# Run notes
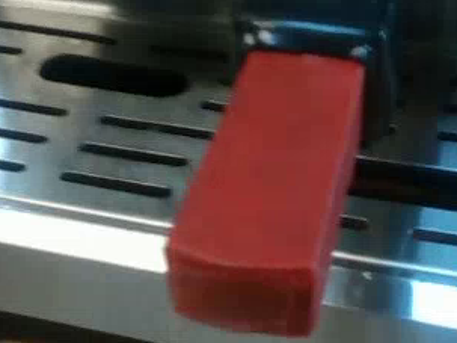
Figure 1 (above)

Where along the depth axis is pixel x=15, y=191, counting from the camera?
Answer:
Pixel x=15, y=191 sits about 11.2 in away.
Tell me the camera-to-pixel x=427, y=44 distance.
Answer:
13.1 in, roughly.
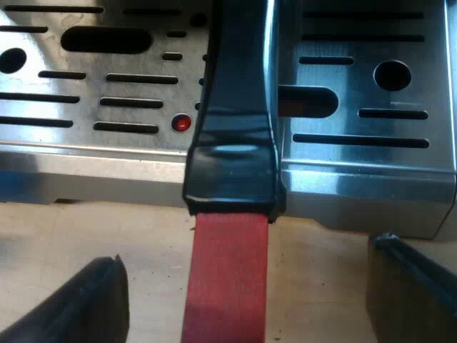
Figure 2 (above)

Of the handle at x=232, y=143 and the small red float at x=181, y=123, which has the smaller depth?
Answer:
The handle is in front.
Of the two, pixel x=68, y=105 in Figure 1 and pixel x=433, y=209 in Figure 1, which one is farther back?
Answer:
I'd go with pixel x=68, y=105 in Figure 1.
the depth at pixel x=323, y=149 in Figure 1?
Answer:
Around 5.3 in.
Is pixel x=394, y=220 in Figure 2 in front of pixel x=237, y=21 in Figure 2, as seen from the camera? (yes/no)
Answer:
No
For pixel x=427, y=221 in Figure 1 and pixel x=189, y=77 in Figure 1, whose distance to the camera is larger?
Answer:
Looks like pixel x=189, y=77 in Figure 1.
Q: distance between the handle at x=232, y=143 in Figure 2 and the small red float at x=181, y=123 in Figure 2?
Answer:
Around 5.1 in, point to point.
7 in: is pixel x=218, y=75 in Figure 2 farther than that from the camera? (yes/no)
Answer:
No
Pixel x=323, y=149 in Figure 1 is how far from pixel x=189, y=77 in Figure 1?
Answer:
~7.9 in
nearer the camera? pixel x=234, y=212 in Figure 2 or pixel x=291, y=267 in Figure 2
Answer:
Pixel x=234, y=212 in Figure 2 sits closer.
